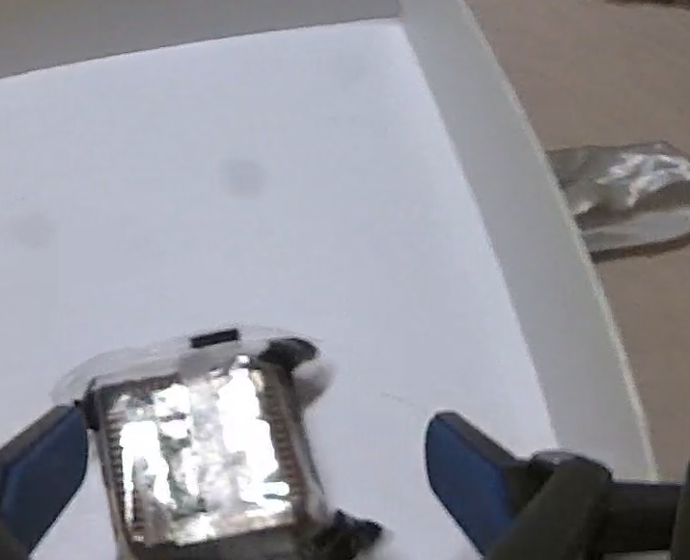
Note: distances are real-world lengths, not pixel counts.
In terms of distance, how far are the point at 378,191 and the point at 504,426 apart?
10.6 cm

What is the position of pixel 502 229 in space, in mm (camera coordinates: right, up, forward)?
(59, 18, 263)

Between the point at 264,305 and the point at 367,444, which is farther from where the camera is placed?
the point at 264,305

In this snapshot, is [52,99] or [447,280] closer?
[447,280]

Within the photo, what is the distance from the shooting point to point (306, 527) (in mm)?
182

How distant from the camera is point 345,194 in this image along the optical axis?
28.3 centimetres

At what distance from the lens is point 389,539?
8.38 inches

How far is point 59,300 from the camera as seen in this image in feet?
0.823

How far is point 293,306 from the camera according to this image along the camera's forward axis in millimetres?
256

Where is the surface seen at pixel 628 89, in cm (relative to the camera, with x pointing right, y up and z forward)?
(15.2, 9.9, 35.0)

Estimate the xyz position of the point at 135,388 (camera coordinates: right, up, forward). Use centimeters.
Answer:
(-6.0, -3.2, 20.1)

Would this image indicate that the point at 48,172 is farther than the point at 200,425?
Yes

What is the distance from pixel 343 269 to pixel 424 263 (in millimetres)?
31

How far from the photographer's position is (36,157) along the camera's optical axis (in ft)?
0.939

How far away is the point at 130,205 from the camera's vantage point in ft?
0.902

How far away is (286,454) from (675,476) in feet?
0.500

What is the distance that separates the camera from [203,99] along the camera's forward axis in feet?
1.003

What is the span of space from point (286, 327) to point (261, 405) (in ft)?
0.183

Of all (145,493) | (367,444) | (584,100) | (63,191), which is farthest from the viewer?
(584,100)

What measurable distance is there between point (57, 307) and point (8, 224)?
0.159 feet

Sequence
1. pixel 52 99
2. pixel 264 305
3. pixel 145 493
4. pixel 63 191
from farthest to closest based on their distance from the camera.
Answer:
pixel 52 99 > pixel 63 191 > pixel 264 305 > pixel 145 493

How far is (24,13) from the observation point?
29.0 cm
